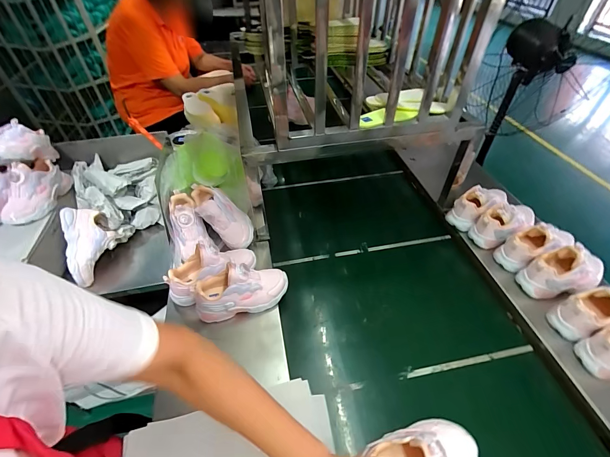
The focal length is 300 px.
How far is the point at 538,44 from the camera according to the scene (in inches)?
42.35

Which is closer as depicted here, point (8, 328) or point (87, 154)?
point (8, 328)

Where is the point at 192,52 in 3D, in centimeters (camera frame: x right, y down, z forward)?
(-59.4, -92.4, 158.1)

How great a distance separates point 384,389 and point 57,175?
95.6 centimetres

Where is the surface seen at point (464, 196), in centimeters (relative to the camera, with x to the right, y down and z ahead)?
(41.0, -8.3, 77.4)

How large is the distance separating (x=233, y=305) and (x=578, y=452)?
2.010 ft

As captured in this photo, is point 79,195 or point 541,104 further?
point 541,104

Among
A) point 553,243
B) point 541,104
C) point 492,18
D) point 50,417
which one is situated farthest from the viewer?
point 541,104

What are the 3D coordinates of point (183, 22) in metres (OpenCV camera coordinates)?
(-0.914, -1.545, 2.256)

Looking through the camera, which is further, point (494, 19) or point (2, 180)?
point (2, 180)

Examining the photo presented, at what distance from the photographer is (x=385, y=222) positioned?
1.315m

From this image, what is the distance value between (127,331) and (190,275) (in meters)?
0.383

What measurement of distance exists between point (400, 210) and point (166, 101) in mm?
1228

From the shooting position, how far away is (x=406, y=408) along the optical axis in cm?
53.0

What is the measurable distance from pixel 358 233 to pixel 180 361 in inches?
44.06

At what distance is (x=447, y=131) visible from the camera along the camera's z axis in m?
0.666

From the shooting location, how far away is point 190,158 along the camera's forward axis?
85.2 cm

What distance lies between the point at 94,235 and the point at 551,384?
101.2 centimetres

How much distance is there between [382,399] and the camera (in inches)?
21.39

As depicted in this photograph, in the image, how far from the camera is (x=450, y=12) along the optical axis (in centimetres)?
51.2

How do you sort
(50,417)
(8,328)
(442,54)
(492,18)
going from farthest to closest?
(442,54)
(492,18)
(50,417)
(8,328)

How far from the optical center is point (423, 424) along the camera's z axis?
0.499 metres

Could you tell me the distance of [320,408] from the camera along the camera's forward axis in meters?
0.519
